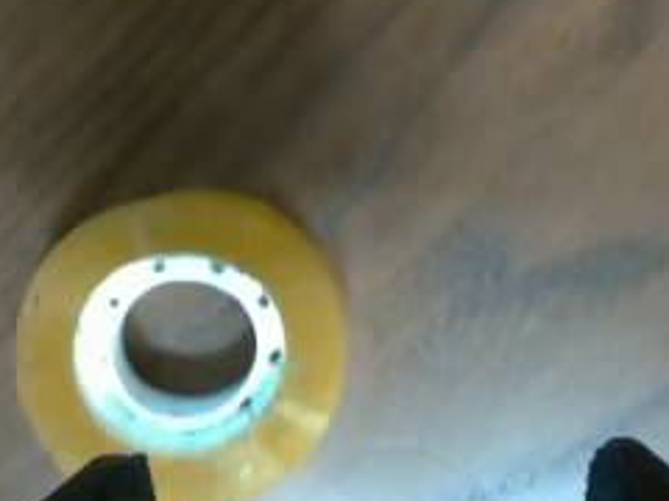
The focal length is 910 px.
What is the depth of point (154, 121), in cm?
16.6
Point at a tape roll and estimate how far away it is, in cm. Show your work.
Location: (227, 441)
Endpoints: (18, 350), (344, 350)
Size in pixels = 344 - 18 = 326 px
Actual size ≈ 5.8 cm
Depth = focal length × actual size / size in pixels = 910 × 5.8 / 326 = 16.2 cm
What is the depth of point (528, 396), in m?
0.172
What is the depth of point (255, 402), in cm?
15.9
